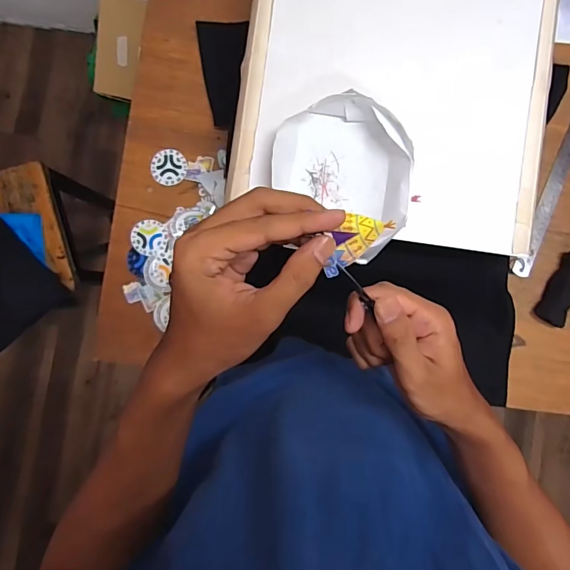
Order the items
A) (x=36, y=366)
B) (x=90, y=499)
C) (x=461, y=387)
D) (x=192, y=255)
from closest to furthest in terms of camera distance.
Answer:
(x=192, y=255) → (x=461, y=387) → (x=90, y=499) → (x=36, y=366)

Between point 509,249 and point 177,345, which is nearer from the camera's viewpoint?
point 177,345

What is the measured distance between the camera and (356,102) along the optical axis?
0.485 metres

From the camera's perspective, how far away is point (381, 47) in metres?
0.523

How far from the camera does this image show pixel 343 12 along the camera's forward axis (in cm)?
52.0

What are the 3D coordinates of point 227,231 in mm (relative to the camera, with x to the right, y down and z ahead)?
(-32, -32, 246)

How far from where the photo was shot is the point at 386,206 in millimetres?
510

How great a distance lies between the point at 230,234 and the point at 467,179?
412 millimetres

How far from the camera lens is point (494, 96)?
0.515 metres

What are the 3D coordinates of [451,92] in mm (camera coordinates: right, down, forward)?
(220, -254, 521)

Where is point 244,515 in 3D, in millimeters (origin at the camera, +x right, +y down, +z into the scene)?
(-25, 154, 300)

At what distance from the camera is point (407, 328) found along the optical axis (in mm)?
288

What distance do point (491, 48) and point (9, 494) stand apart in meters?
1.789

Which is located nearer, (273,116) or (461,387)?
(461,387)

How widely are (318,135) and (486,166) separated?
0.738 ft

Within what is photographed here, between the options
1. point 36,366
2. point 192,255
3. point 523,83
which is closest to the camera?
point 192,255

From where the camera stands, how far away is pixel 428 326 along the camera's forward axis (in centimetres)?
30.0

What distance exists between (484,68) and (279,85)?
0.270 meters

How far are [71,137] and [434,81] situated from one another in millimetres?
1444

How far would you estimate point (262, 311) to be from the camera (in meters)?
0.257

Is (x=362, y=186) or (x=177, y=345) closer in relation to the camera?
(x=177, y=345)

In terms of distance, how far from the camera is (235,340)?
0.867 feet

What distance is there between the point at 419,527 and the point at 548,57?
568 mm
